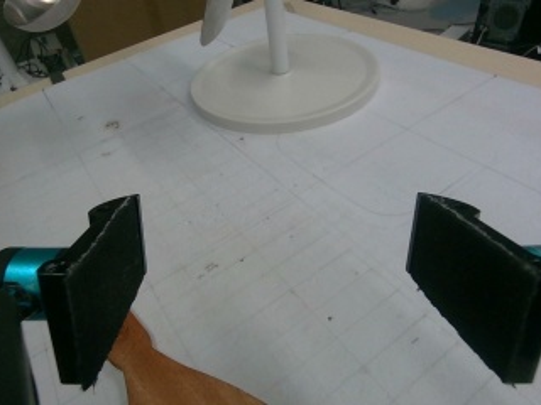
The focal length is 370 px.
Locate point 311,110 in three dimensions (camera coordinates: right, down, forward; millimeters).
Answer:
(38, -87, 349)

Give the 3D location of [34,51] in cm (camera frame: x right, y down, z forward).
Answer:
(-133.6, -85.8, 195.1)

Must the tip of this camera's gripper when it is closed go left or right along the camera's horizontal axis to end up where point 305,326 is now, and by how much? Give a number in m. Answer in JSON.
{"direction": "right", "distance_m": 0.020}

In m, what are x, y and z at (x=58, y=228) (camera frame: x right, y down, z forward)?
(-0.172, 0.021, 0.283)

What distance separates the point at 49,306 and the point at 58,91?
0.510m

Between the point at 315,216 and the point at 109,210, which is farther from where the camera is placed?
the point at 315,216

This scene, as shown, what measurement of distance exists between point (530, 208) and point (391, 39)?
0.322m

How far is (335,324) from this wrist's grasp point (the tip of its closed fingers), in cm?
11.9

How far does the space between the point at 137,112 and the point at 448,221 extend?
387mm

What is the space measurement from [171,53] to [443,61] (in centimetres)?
35.4

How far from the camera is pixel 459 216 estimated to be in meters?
0.085

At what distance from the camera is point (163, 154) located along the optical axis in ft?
1.120

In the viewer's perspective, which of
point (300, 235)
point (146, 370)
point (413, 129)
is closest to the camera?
point (146, 370)

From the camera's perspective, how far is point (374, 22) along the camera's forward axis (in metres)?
0.550

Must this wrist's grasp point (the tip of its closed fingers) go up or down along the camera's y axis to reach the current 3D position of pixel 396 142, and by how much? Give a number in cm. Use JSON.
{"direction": "up", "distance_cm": 5.9}

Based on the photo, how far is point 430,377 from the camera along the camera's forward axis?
0.607 ft

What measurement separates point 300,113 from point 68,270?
1.009 ft

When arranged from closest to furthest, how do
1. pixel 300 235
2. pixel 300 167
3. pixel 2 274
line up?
pixel 2 274 → pixel 300 235 → pixel 300 167

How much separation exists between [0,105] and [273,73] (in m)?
0.404

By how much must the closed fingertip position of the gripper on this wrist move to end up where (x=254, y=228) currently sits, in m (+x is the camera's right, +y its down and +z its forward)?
(-0.011, 0.011, 0.152)

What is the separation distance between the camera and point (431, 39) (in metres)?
0.487

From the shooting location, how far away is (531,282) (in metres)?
0.065

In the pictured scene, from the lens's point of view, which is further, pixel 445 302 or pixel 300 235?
pixel 300 235

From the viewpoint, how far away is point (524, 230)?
0.798ft

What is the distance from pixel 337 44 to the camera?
44.2 centimetres

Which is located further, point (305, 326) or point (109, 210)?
point (305, 326)

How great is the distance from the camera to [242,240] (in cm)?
25.7
